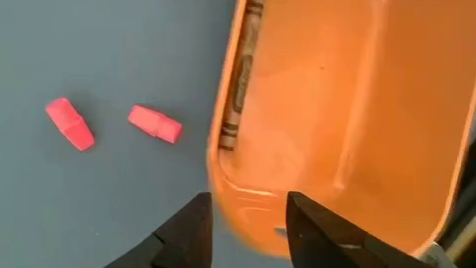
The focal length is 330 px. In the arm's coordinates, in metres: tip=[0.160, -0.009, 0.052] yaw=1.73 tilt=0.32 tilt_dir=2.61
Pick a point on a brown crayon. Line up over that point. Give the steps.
Brown crayon: pixel (239, 76)
Spot straight below the gripper: (218, 175)
Error right in the picture ≈ 0.010 m
Error up in the picture ≈ 0.049 m
Picture right, in the arm's axes = (cos(yaw), sin(yaw)) = (cos(1.73), sin(1.73)) = (-0.159, 0.987)
Picture up, in the arm's axes = (-sin(yaw), cos(yaw)) = (-0.987, -0.159)
Move = error right * picture right + error up * picture up = 0.010 * (-0.159, 0.987) + 0.049 * (-0.987, -0.159) = (-0.050, 0.002) m
Goal = tip + move = (0.160, -0.009) + (-0.050, 0.002) = (0.110, -0.007) m
Distance to move = sqrt((-0.050)^2 + 0.002^2) = 0.050 m
Lined up to begin with (within 0.02 m)? 0.050 >= 0.02, so no
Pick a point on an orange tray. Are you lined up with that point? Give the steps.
Orange tray: pixel (371, 53)
Spot straight below the gripper: (218, 175)
Error right in the picture ≈ 0.088 m
Error up in the picture ≈ 0.065 m
Picture right, in the arm's axes = (cos(yaw), sin(yaw)) = (cos(1.73), sin(1.73)) = (-0.159, 0.987)
Picture up, in the arm's axes = (-sin(yaw), cos(yaw)) = (-0.987, -0.159)
Move = error right * picture right + error up * picture up = 0.088 * (-0.159, 0.987) + 0.065 * (-0.987, -0.159) = (-0.078, 0.077) m
Goal = tip + move = (0.160, -0.009) + (-0.078, 0.077) = (0.082, 0.068) m
Distance to move = sqrt((-0.078)^2 + 0.077^2) = 0.110 m
Lined up (within 0.02 m)? 0.110 >= 0.02, so no
